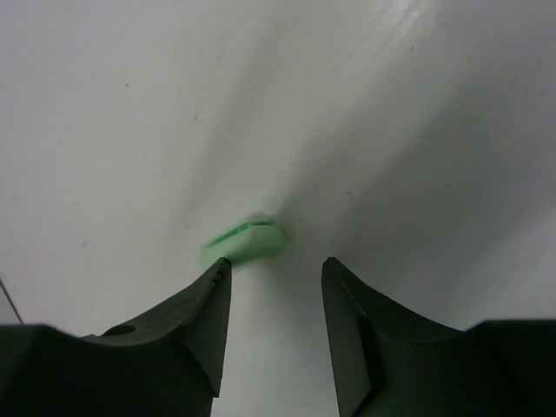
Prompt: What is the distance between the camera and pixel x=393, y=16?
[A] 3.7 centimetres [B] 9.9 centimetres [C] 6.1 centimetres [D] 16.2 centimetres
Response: [B]

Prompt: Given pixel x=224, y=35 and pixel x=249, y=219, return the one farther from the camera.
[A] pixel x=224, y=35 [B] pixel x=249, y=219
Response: [B]

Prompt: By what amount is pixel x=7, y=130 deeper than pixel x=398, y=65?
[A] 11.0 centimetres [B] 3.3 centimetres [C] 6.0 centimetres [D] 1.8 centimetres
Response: [A]

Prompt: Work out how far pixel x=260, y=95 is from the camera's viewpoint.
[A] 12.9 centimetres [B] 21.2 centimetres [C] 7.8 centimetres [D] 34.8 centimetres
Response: [A]

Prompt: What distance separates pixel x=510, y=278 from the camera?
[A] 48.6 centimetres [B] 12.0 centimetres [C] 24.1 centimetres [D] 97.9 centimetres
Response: [B]

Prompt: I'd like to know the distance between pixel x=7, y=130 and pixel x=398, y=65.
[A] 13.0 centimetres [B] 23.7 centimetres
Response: [B]

